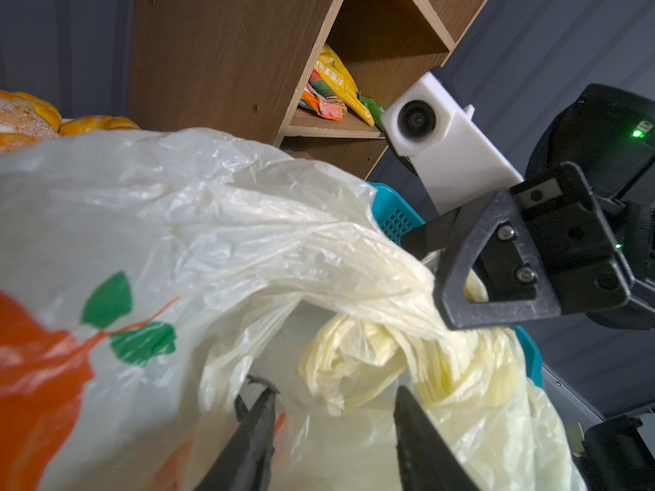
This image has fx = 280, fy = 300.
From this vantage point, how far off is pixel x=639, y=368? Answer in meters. 0.538 m
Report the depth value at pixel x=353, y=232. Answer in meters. 0.102 m
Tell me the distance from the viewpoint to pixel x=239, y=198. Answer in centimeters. 10.1 cm
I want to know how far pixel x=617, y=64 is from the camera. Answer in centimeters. 41.6 cm
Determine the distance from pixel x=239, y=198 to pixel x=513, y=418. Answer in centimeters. 13.2 cm
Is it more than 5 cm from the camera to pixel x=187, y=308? Yes
